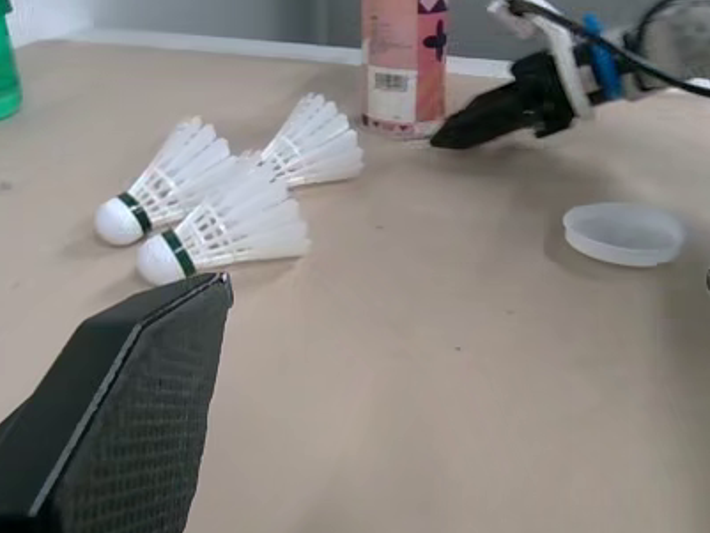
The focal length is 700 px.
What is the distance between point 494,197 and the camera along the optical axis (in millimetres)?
423

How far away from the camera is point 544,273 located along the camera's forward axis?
0.34 meters

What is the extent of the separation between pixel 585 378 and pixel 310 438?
10.9cm

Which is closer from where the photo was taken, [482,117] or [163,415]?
[163,415]

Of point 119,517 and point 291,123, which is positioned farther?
point 291,123

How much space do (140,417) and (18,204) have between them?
0.39 m

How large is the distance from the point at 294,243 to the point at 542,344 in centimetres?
13.5

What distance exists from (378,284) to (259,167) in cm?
8.9

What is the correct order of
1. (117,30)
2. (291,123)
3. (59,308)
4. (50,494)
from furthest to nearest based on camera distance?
1. (117,30)
2. (291,123)
3. (59,308)
4. (50,494)

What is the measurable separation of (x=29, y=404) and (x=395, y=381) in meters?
0.21

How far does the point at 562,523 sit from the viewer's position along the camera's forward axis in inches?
8.25

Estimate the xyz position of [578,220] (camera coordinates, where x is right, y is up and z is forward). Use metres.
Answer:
(0.126, 0.026, 0.382)

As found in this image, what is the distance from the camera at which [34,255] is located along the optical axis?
1.194 feet

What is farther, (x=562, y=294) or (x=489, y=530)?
(x=562, y=294)

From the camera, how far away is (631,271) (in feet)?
1.13

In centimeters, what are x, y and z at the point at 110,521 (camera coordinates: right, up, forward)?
(-2.2, -2.4, 6.8)

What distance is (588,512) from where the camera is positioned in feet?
0.70

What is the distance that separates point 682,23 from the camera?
39.4 cm

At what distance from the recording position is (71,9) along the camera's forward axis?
2.731ft

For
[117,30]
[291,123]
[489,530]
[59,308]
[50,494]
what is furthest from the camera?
[117,30]

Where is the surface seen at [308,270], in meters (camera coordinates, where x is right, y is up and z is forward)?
(-0.022, -0.001, 0.349)

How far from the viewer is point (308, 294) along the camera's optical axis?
329mm

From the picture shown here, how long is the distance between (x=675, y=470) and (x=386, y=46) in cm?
37.1
